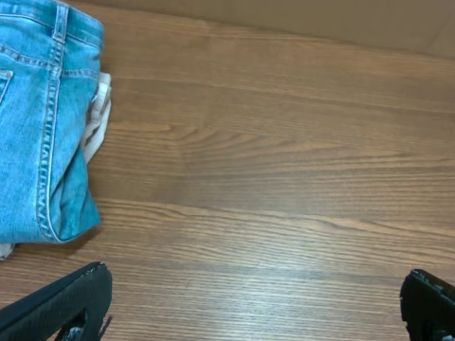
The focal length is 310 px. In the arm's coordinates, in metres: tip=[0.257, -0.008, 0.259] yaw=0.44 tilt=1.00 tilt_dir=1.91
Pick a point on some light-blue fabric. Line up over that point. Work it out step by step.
Light-blue fabric: pixel (28, 41)
Spot straight below the gripper: (217, 330)
Offset right in the picture ≈ -0.237 m
Offset up in the picture ≈ 0.281 m
Picture right, in the arm's axes = (cos(yaw), sin(yaw)) = (cos(0.44), sin(0.44)) = (0.905, 0.426)
Picture up, in the arm's axes = (-sin(yaw), cos(yaw)) = (-0.426, 0.905)
Move = offset right × picture right + offset up × picture up = -0.237 × (0.905, 0.426) + 0.281 × (-0.426, 0.905) = (-0.334, 0.153) m
Goal = tip + move = (0.257, -0.008) + (-0.334, 0.153) = (-0.077, 0.145) m
Distance to move = √((-0.334)² + 0.153²) = 0.367 m
Lined up before the move (within 0.02 m)? 0.367 ≥ 0.02, so no
